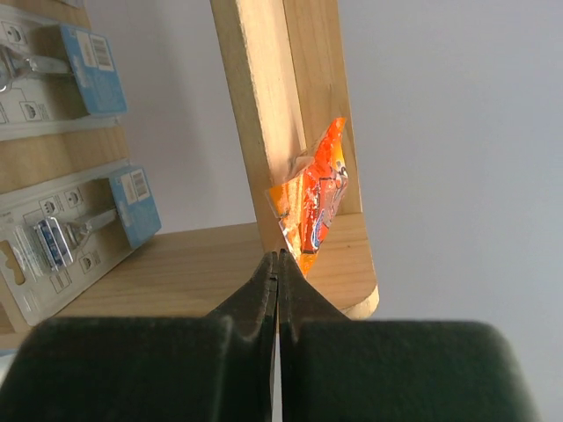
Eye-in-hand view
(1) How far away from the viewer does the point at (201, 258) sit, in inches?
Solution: about 13.6 in
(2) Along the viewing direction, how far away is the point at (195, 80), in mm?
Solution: about 536 mm
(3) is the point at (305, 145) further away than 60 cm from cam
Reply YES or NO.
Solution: NO
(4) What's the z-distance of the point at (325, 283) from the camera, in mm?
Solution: about 254 mm
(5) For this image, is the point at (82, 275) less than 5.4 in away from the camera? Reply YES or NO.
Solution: NO
